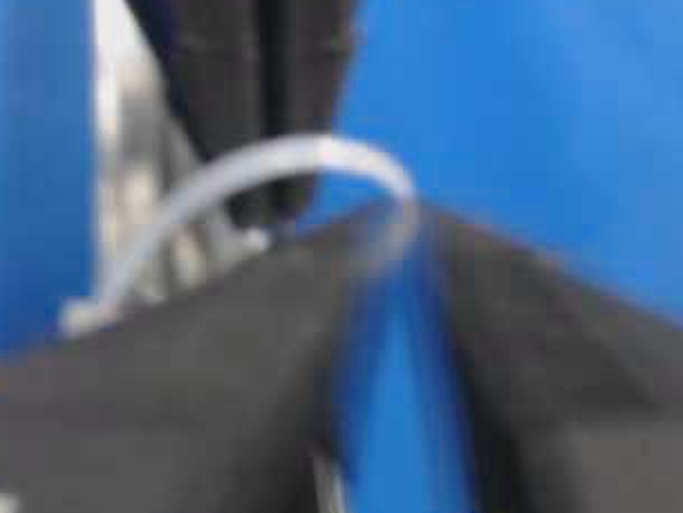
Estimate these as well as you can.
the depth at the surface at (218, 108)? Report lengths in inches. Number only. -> 7.4
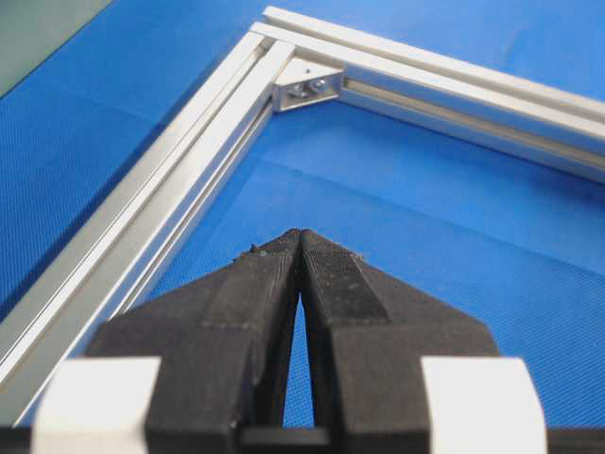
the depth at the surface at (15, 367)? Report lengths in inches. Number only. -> 7.8
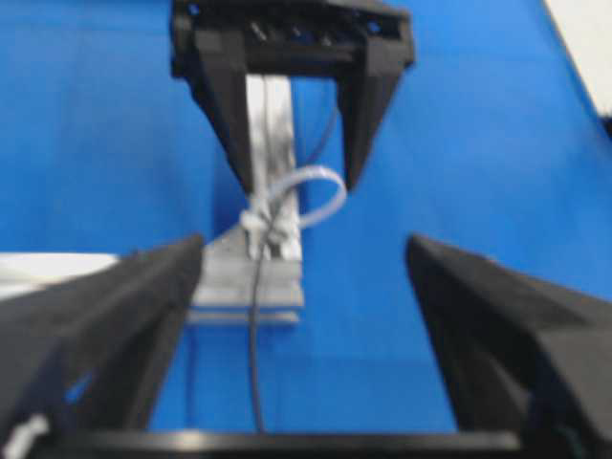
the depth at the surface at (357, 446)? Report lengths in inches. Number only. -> 2.8
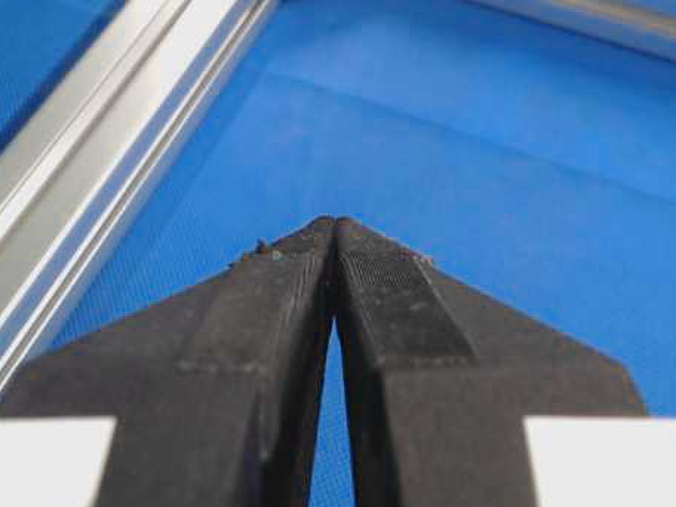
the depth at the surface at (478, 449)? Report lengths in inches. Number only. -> 2.7
